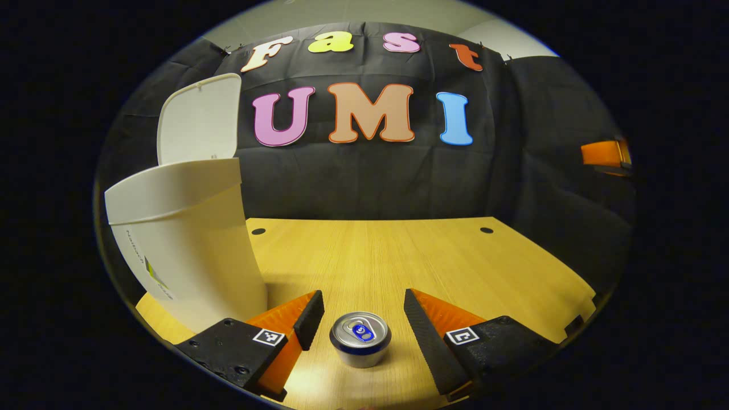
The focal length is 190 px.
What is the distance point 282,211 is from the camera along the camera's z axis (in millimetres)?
810

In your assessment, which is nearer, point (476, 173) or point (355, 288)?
point (355, 288)

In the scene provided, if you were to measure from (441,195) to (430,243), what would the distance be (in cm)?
33.7

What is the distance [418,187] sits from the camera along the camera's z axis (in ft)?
2.45

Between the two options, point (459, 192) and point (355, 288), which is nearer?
point (355, 288)

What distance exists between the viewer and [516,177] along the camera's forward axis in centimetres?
56.2

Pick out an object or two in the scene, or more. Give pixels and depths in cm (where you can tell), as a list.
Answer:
- white garbage bin [182, 239]
- silver pop can [360, 339]
- wooden desktop [398, 256]: 45.0 cm

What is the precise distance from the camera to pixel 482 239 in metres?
0.50

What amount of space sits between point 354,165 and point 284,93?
1.704 feet

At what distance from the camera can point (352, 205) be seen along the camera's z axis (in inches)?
31.21

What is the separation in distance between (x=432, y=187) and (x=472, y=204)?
213 millimetres

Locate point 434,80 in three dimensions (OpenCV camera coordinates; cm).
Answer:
(30.3, -62.0, 55.0)

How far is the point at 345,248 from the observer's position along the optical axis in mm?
498

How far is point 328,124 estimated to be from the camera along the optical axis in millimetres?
662

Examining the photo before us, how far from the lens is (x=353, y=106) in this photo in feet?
2.06

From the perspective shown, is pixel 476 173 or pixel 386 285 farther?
pixel 476 173

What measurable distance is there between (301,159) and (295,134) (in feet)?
0.42

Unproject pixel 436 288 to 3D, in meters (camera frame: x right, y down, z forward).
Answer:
(0.145, 0.189, 0.309)
